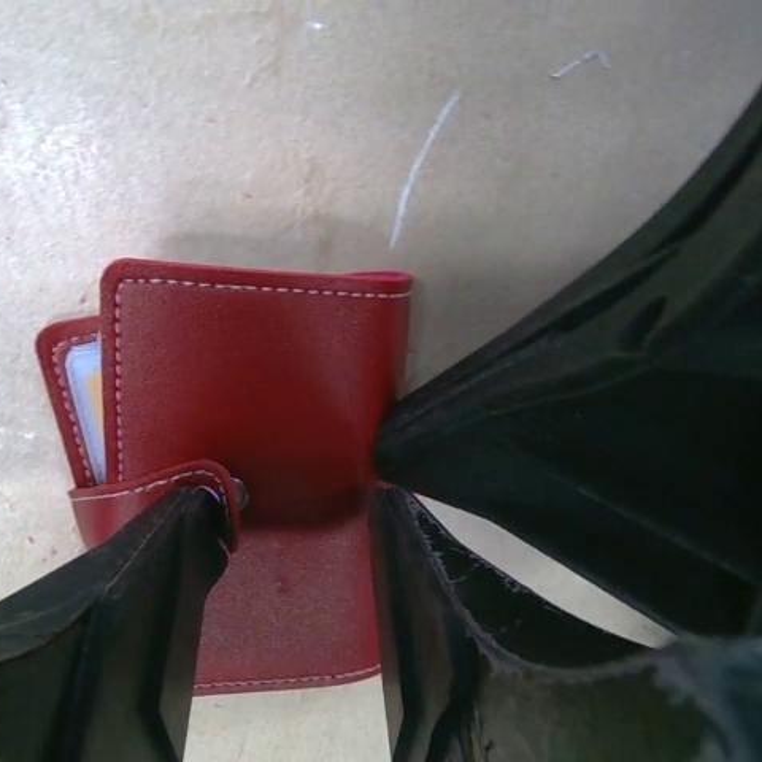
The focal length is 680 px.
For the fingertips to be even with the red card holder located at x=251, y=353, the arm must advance 1.7 centimetres.
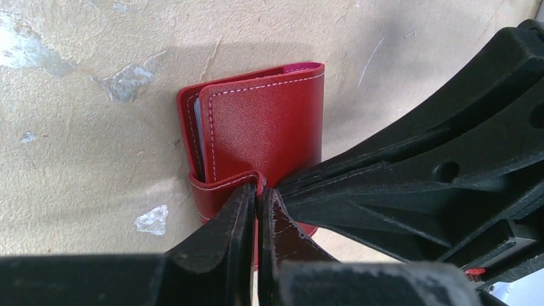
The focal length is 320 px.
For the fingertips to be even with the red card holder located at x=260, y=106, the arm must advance 2.6 centimetres.
